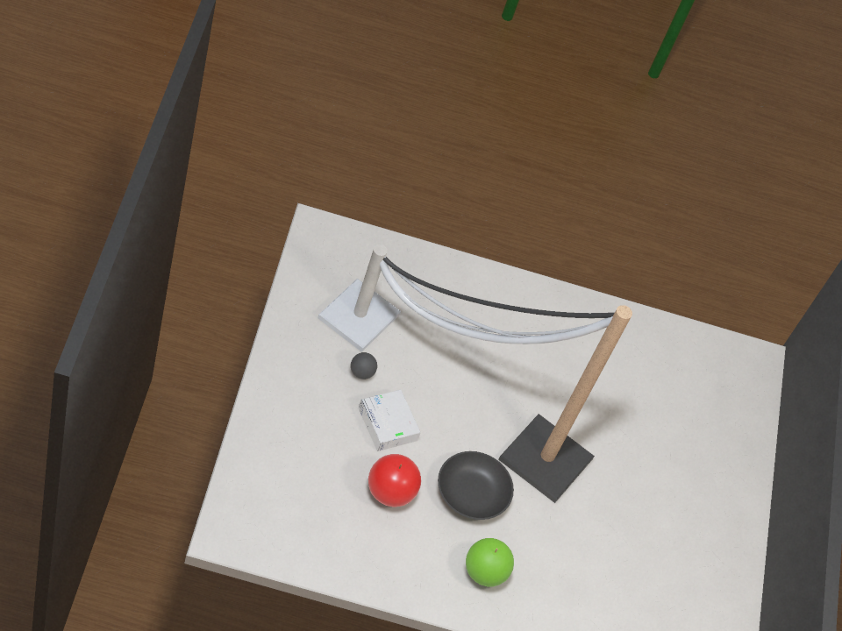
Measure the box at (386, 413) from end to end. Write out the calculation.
Actual span ≈ 8.7 cm
Endpoints: (378, 395), (400, 444)
Span in pixels = √((400 − 378)² + (444 − 395)²) = 54 px
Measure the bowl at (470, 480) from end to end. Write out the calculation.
Actual span ≈ 11.8 cm
Endpoints: (448, 458), (502, 512)
Span in pixels = √((502 − 448)² + (512 − 458)²) = 76 px
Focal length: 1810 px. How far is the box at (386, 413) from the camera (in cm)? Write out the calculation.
Depth = focal length × actual span ÷ span in pixels = 1810 × 8.7 ÷ 54 = 291.6 cm
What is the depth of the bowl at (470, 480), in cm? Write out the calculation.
Depth = focal length × actual span ÷ span in pixels = 1810 × 11.8 ÷ 76 = 281.0 cm
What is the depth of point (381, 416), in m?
2.800
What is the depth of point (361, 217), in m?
3.920
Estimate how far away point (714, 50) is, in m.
4.450
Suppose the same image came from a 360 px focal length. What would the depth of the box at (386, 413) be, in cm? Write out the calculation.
Depth = focal length × actual span ÷ span in pixels = 360 × 8.7 ÷ 54 = 58.0 cm
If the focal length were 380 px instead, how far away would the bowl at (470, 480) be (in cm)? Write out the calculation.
Depth = focal length × actual span ÷ span in pixels = 380 × 11.8 ÷ 76 = 59.0 cm
